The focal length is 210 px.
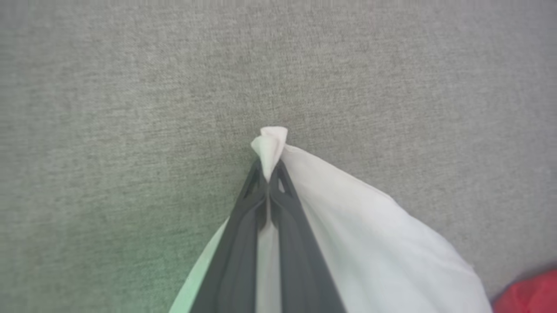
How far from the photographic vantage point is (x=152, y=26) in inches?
3.38

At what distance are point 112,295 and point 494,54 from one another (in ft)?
0.71

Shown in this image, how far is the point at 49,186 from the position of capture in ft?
0.26

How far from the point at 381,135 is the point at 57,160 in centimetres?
13.6

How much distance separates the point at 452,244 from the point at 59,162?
7.23 inches

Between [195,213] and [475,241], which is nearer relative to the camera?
[195,213]

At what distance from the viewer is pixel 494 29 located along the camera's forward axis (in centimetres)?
10.9

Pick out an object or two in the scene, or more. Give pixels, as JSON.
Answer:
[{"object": "white sleeve", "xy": [348, 217]}]

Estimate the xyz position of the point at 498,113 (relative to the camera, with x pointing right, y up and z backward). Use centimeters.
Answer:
(11.9, 1.9, -10.9)

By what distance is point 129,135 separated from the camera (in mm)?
84

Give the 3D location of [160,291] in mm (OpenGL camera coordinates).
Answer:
(-49, -60, -86)

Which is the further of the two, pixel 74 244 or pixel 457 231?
pixel 457 231

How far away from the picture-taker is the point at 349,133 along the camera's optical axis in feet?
0.31

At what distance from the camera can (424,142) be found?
0.332 ft

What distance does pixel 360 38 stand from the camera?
9.7 cm

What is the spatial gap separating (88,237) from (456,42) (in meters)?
0.19

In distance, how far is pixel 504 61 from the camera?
0.360 ft
